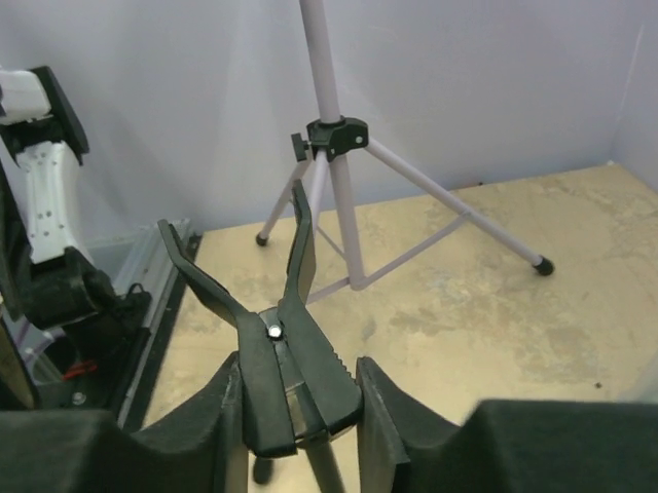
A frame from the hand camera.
<question>Which one is less deep in the scene, the spot at pixel x=387, y=29 or the spot at pixel x=311, y=380? Reply in plain English.</question>
<answer>The spot at pixel x=311, y=380, it seems.</answer>
<question>Which one is less deep in the scene, the spot at pixel x=646, y=187 or the spot at pixel x=19, y=395? Reply in plain English.</question>
<answer>The spot at pixel x=19, y=395, it seems.</answer>
<question>At what distance from the camera does the spot at pixel x=212, y=321 appear (cm)? No need to be exact. Reply in plain English.</question>
<answer>Roughly 59 cm from the viewpoint.</answer>
<question>What depth would a depth sensor at the camera report for the spot at pixel x=2, y=133 (cm)? No need to be exact. Reply in plain English.</question>
<answer>That's 55 cm.</answer>
<question>Give me the range from the camera to the spot at pixel x=121, y=348. Use cm. No need to be exact. Reply in plain English.</question>
<answer>It's roughly 55 cm from the lens.</answer>
<question>Could you tell me how far apart the spot at pixel x=387, y=29 and the spot at pixel x=311, y=380 really are (cm)? No need to be exact. Reply in plain English.</question>
<answer>Approximately 63 cm.</answer>
